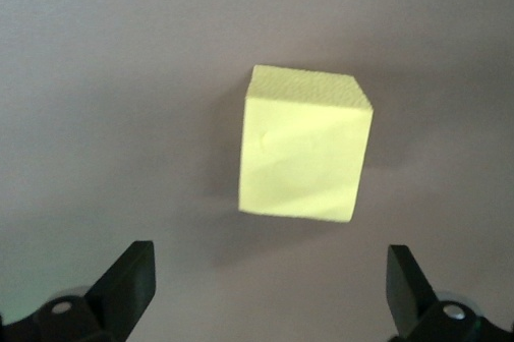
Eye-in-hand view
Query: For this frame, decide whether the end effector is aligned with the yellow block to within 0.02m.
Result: no
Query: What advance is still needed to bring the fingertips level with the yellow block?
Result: 0.026m
